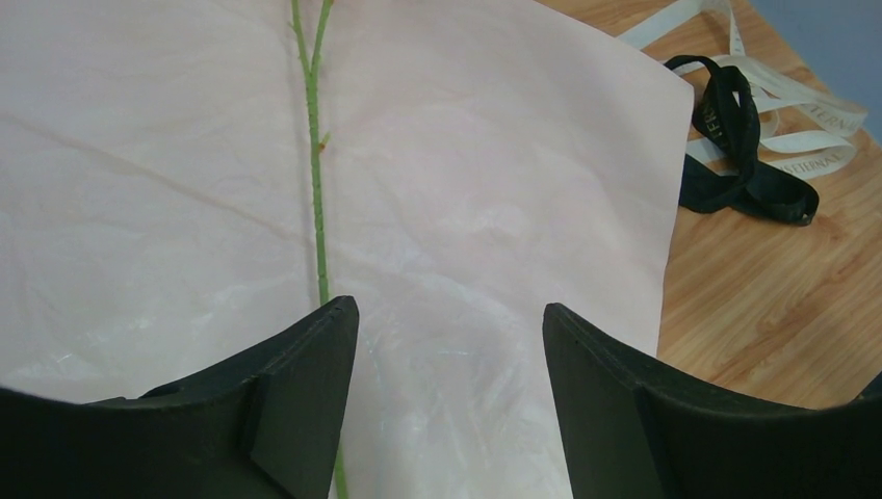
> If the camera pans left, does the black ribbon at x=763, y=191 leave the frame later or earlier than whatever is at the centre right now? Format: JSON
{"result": "earlier"}
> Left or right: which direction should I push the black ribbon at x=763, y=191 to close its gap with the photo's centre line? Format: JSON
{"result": "left"}
